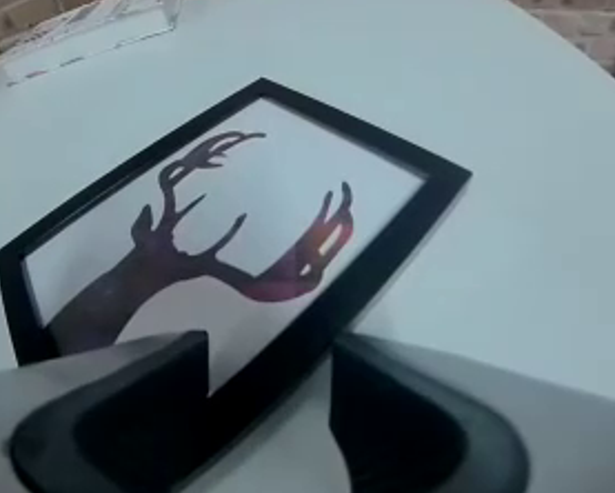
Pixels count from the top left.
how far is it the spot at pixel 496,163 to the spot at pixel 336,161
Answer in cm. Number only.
9.7

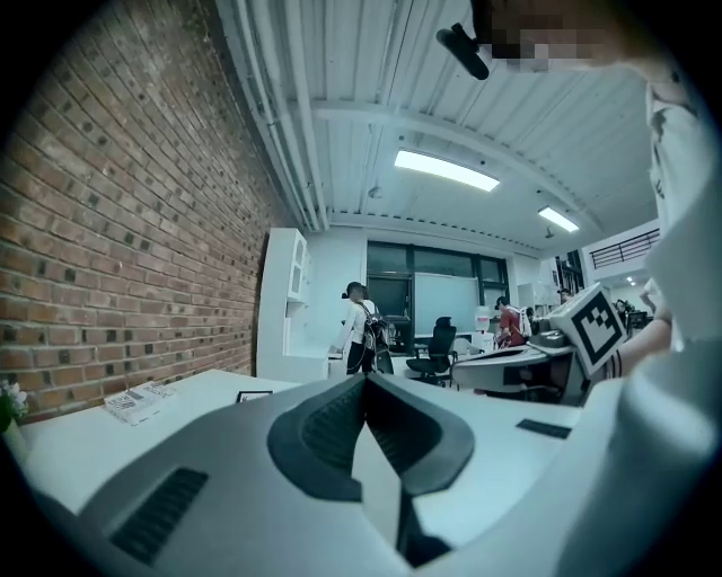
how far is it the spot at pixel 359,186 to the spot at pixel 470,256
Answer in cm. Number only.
319.2

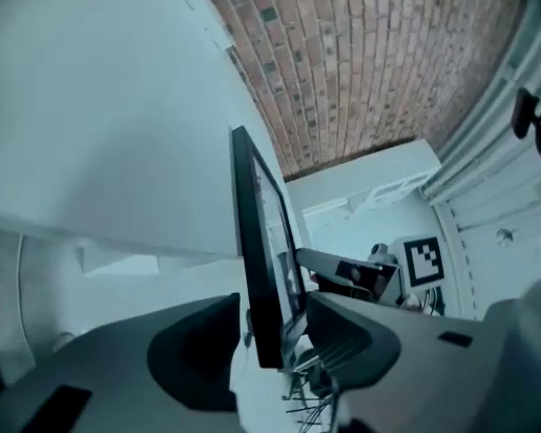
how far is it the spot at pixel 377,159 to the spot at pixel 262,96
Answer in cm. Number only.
94.6

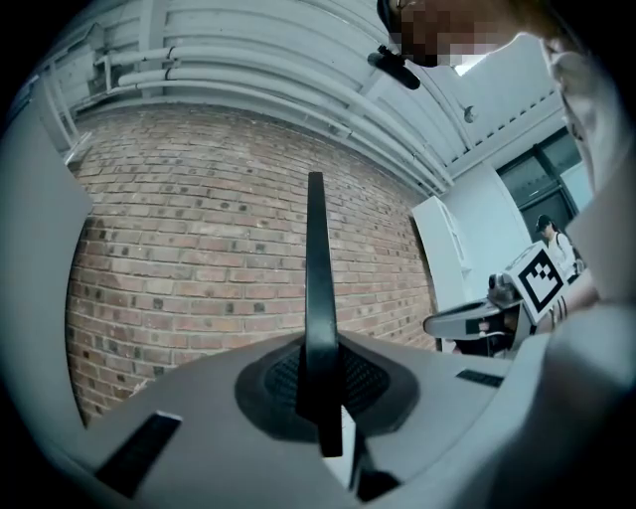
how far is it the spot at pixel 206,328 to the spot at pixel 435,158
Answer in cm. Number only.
320.1

